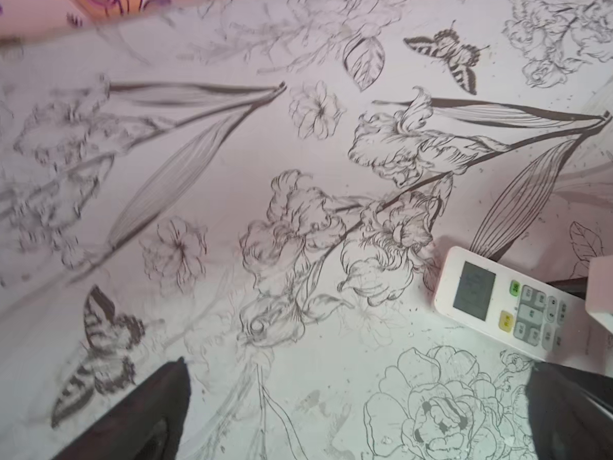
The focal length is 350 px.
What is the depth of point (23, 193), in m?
0.306
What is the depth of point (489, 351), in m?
0.280
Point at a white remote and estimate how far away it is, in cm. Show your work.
Position in the image: (530, 316)
Opposite edges: (439, 278), (606, 349)
Size in pixels = √((606 − 439)² + (349 − 278)²) = 181 px
Real size ≈ 14.0 cm
Depth = focal length × real size / size in pixels = 350 × 14.0 / 181 = 27.1 cm
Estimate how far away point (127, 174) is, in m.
0.317
